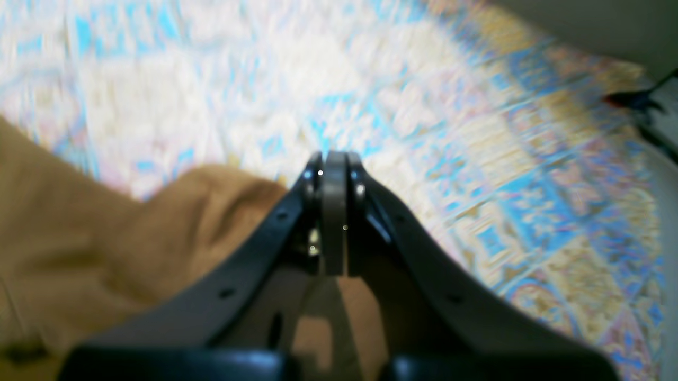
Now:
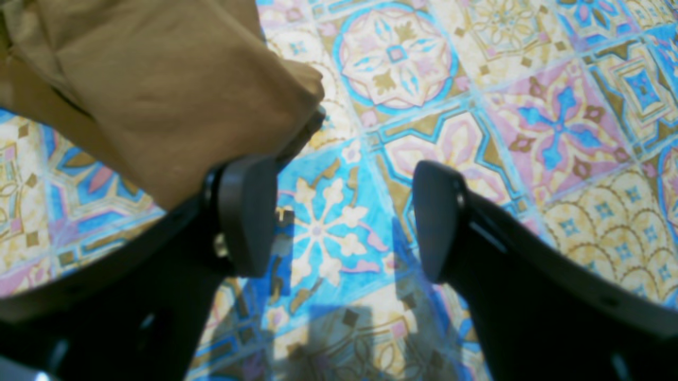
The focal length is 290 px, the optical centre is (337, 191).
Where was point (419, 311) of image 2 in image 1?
out of view
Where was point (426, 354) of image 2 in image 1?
out of view
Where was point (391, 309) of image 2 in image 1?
out of view
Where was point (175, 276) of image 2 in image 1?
on the gripper
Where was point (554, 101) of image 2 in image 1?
hidden
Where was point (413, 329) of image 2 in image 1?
out of view
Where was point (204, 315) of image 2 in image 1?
on the gripper
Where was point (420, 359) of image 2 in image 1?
out of view
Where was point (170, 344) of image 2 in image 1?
on the gripper
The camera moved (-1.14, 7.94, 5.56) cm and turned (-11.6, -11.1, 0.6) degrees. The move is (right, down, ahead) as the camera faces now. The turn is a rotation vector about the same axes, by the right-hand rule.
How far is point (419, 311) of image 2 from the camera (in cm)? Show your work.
Same point in image 1: out of view, so can't triangulate
Depth ≈ 16.0 cm
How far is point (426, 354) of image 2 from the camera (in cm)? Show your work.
Same point in image 1: out of view, so can't triangulate
Depth ≈ 15.6 cm
